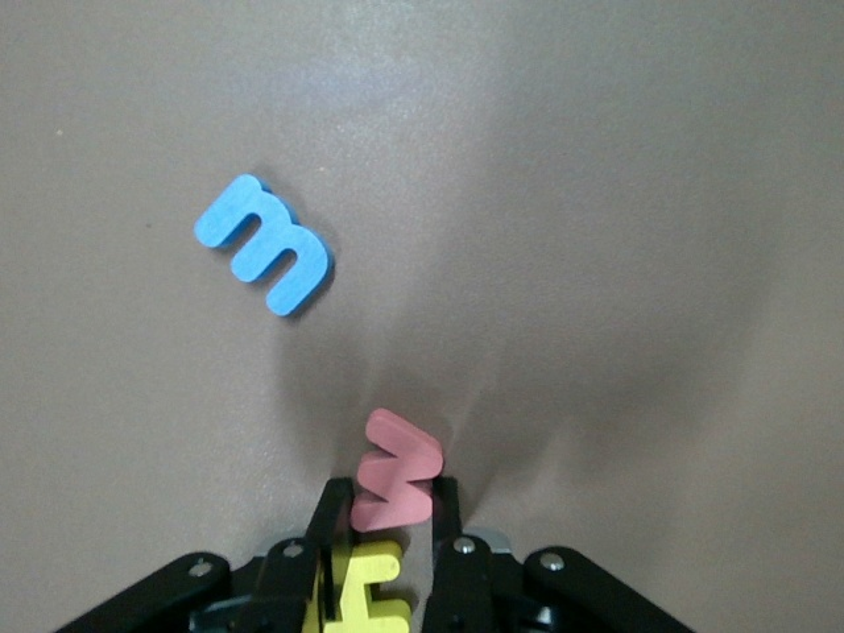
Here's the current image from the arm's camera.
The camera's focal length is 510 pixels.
### Planning a pinch grasp on the zigzag letter at x=397, y=476: how wide is it?
Around 22 mm across.

### So how long's the zigzag letter at x=397, y=476?
I'd put the zigzag letter at x=397, y=476 at 33 mm.

### Find the depth of the zigzag letter at x=397, y=476.
I'd say 148 mm.

